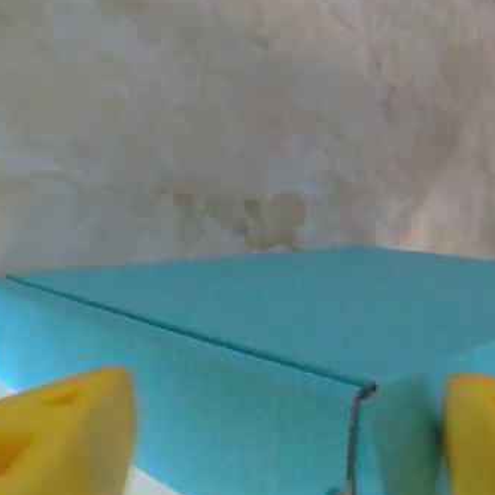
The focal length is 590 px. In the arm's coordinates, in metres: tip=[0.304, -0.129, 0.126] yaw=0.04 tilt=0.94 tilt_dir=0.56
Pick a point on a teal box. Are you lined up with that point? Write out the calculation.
Teal box: pixel (289, 371)
Where the gripper would land, going straight down: (287, 400)
Error right in the picture ≈ 0.000 m
Error up in the picture ≈ 0.004 m
Picture right, in the arm's axes = (cos(yaw), sin(yaw)) = (cos(0.04), sin(0.04)) = (0.999, 0.040)
Picture up, in the arm's axes = (-sin(yaw), cos(yaw)) = (-0.040, 0.999)
Move = error right × picture right + error up × picture up = 0.000 × (0.999, 0.040) + 0.004 × (-0.040, 0.999) = (0.000, 0.004) m
Target = tip + move = (0.304, -0.129) + (0.000, 0.004) = (0.304, -0.125) m
Distance to move = √(0.000² + 0.004²) = 0.004 m
Lined up (within 0.02 m)? 0.004 < 0.02, so yes
